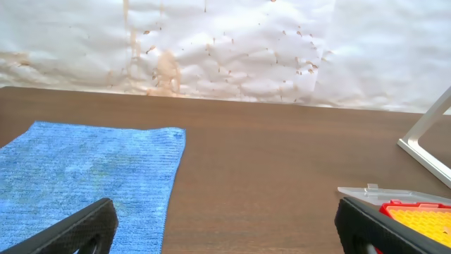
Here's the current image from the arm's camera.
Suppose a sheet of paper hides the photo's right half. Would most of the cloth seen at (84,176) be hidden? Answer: no
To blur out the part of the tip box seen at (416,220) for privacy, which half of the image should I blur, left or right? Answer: right
